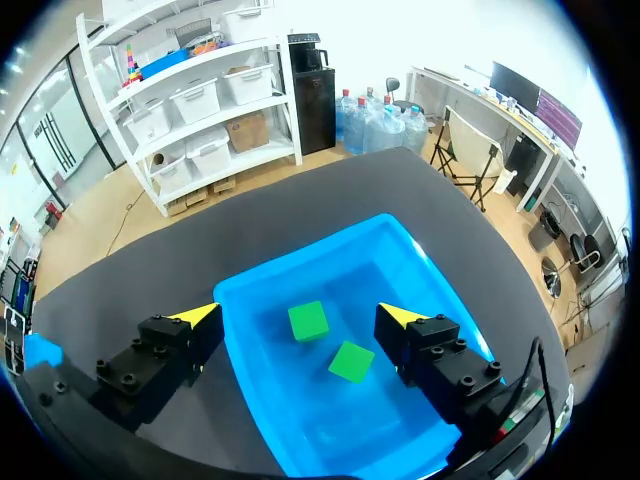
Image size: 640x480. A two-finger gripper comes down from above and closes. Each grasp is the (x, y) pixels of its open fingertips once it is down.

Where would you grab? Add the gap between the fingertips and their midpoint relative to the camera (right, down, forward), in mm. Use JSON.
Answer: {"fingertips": [[324, 350], [373, 373]], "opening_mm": 52, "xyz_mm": [38, 116, 162]}

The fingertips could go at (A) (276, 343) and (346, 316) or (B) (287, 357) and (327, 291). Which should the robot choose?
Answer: A

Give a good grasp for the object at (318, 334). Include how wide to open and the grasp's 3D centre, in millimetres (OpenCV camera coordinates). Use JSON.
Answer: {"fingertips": [[283, 332], [336, 317]], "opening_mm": 52, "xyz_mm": [3, 87, 187]}

